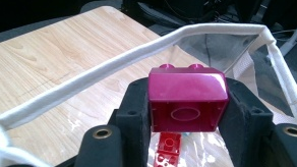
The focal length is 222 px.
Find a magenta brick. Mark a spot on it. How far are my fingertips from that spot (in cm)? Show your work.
Where the fingertips would meet: pixel (184, 92), depth ≈ 11.2 cm
Magenta brick: pixel (187, 98), depth ≈ 8.8 cm
Ahead = object depth − fingertip depth = 8.8 − 11.2 = -2.4 cm
Right of the fingertips ≈ 0.0 cm
Down from the fingertips ≈ 0.1 cm
Total distance = √(ahead² + right² + down²) = √((-2.4)² + 0.0² + 0.1²) = 2.4 cm
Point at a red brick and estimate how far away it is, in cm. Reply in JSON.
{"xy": [168, 156], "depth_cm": 29.7}
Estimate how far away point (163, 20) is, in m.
1.680
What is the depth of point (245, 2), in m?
1.724
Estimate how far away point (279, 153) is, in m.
0.064
